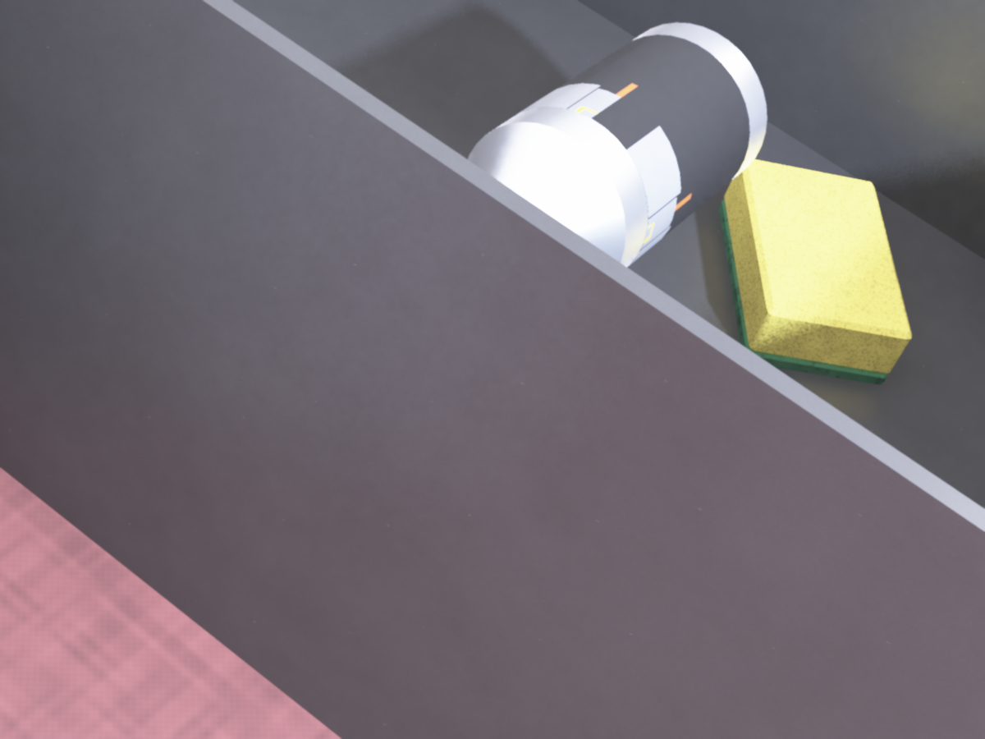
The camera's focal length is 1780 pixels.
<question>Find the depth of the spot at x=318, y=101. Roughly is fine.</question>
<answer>About 415 millimeters.</answer>
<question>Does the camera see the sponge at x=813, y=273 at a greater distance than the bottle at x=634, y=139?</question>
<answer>Yep.</answer>
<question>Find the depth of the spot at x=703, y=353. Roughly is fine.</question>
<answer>About 387 millimeters.</answer>
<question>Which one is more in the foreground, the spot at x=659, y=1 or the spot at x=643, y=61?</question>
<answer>The spot at x=643, y=61.</answer>
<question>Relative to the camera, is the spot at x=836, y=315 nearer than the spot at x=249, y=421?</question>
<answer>Nope.</answer>
